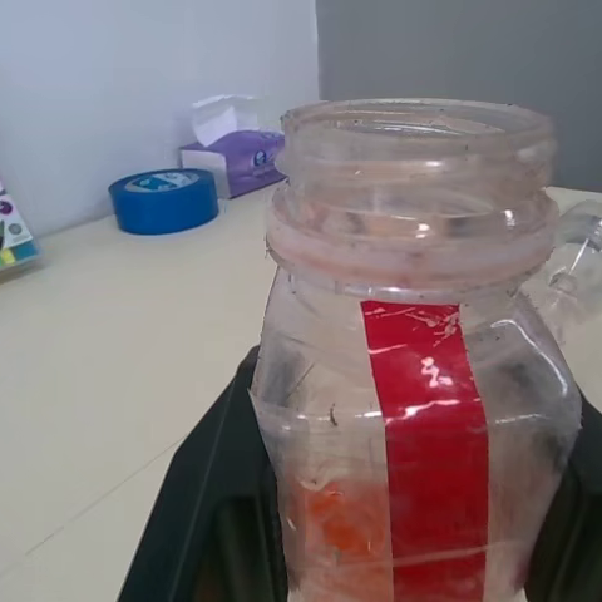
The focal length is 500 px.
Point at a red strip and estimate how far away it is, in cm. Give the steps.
Pixel: (435, 423)
Endpoints: (388, 455), (487, 444)
Span in pixels = sqrt((487 - 388)**2 + (455 - 444)**2) = 100 px
Real span ~ 1.2 cm
Depth = focal length * real span / span in pixels = 500 * 1.2 / 100 = 6.0 cm
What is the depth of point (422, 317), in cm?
6.3
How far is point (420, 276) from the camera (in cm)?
6.2
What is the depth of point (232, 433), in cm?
6.7
